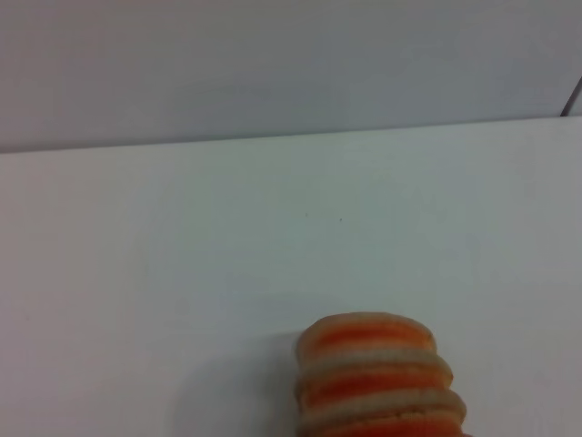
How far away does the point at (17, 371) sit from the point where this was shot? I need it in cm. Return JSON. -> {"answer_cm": 24.0}
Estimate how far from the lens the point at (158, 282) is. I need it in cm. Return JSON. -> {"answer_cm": 27.5}
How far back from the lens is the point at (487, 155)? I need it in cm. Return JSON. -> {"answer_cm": 34.0}
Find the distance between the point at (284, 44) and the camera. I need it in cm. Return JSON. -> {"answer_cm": 29.4}
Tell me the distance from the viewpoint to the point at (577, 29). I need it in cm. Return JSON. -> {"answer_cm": 30.7}
